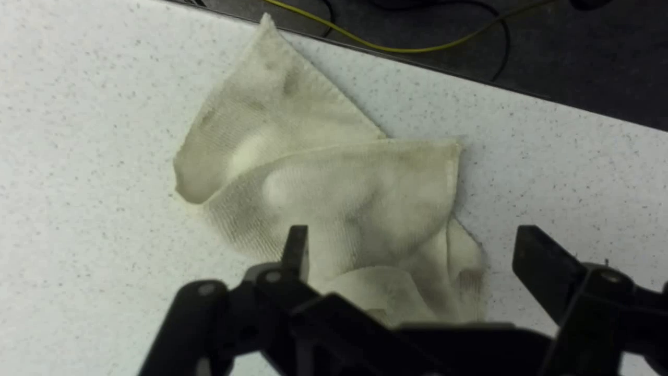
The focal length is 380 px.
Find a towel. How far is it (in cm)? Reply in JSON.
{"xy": [286, 161], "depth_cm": 22.5}
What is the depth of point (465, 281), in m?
0.260
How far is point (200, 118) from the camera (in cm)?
21.9
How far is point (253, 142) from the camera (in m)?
0.236
